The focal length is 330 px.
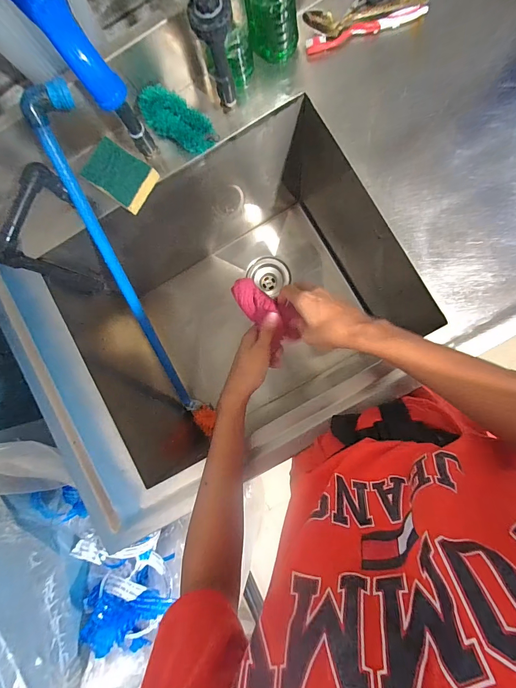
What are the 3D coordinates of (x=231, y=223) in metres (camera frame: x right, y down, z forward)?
(-0.068, -0.308, 0.840)

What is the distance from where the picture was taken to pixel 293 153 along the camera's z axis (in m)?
0.633

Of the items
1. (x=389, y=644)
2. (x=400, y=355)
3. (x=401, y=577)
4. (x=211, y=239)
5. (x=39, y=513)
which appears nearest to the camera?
(x=389, y=644)

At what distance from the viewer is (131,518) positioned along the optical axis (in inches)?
19.70

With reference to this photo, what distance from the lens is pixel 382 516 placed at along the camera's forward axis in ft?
0.938

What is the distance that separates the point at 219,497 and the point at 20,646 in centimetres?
36.8

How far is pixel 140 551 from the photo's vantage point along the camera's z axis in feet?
1.979

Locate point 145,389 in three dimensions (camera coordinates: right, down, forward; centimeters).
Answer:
(-24.8, 10.1, 72.5)

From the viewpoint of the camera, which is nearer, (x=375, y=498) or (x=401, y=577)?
(x=401, y=577)

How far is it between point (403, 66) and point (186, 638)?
79.3 cm

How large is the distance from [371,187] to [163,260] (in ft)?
1.632

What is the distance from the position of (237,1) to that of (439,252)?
0.453 meters

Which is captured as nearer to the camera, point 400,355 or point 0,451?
point 400,355

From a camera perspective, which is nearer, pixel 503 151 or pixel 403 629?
pixel 403 629

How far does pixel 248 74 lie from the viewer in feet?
1.718

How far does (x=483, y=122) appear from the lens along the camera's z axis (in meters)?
0.497

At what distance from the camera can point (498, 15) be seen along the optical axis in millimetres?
498

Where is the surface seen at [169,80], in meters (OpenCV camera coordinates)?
(-0.141, -0.419, 0.524)

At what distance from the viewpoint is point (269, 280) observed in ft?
2.967

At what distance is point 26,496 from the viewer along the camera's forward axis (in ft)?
1.995

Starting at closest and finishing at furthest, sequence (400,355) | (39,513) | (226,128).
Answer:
(400,355)
(226,128)
(39,513)

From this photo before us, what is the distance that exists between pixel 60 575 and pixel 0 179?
0.653 metres

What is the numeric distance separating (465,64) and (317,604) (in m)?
0.728
